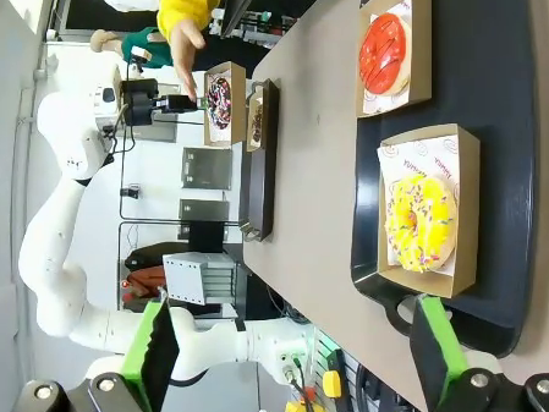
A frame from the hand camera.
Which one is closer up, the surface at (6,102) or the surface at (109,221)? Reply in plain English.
Measured from the camera, the closer of the surface at (6,102) and the surface at (109,221) is the surface at (6,102).
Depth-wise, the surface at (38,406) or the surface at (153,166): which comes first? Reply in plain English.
Comparing how far the surface at (38,406) and the surface at (153,166) are from the camera, the nearer is the surface at (38,406).
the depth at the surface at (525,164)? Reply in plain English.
Relative to the camera, the surface at (525,164) sits at a depth of 0.306 metres.
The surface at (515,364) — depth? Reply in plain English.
Seen from the camera, the surface at (515,364) lies at a depth of 0.306 metres.
